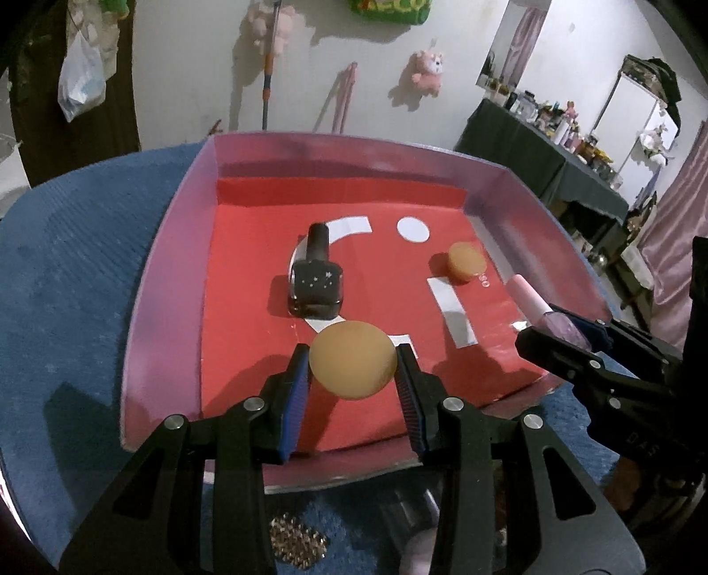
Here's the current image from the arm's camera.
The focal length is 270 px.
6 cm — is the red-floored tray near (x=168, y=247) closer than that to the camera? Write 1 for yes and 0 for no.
0
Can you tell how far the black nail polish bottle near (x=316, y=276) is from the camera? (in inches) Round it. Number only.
7
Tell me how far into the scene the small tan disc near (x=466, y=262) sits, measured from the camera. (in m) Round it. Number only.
0.22
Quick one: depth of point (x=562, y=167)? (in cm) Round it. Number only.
82
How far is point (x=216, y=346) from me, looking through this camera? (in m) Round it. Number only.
0.15
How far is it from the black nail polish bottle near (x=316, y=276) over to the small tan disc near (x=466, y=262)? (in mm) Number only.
129
